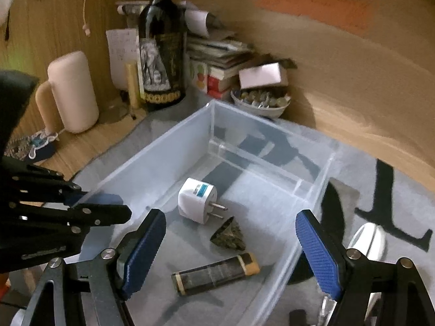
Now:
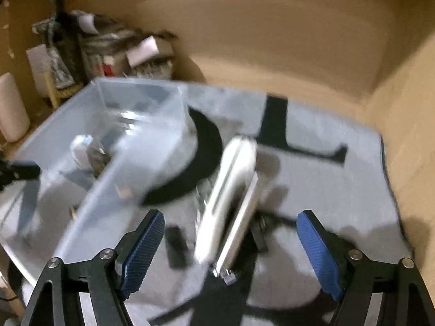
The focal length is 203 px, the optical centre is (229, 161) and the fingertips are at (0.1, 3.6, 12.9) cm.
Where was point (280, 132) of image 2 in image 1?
[388, 210]
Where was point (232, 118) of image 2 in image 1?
[351, 185]
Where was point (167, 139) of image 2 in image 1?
[293, 202]
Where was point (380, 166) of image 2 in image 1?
out of view
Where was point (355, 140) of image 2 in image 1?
out of view
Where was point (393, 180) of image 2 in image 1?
out of view
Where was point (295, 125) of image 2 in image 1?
[399, 204]
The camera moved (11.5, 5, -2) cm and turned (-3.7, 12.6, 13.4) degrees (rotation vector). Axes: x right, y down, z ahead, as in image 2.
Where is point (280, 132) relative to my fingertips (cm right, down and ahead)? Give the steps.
Same point in image 1: (388, 210)
Lens distortion: too large to triangulate
Depth by eye ≈ 30.1 cm
Right of the camera ≈ 7.8 cm
Down from the camera ≈ -4.5 cm
Offset = (right, down, depth) - fingertips = (7.8, -4.5, 30.1) - (0.1, 3.6, 12.9) = (7.7, -8.1, 17.2) cm
Is that point where the fingertips would close? no
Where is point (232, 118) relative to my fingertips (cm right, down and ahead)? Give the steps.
Same point in image 1: (351, 185)
Lens distortion: too large to triangulate
Depth by eye ≈ 31.7 cm
Right of the camera ≈ 0.5 cm
Down from the camera ≈ -7.0 cm
Offset = (right, down, depth) - fingertips = (0.5, -7.0, 31.7) - (0.1, 3.6, 12.9) = (0.4, -10.6, 18.8) cm
Is that point where the fingertips would close? no
